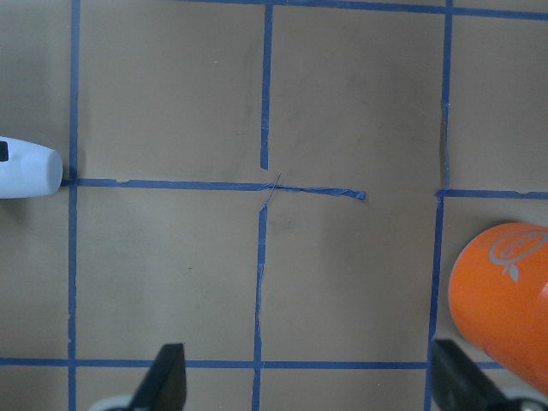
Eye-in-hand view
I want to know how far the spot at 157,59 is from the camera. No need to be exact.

20in

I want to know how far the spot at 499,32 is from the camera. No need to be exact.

20in

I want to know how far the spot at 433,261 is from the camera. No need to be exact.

21in

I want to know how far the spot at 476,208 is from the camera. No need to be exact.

21in

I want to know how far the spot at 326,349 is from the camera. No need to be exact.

21in

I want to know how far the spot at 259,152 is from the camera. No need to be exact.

20in

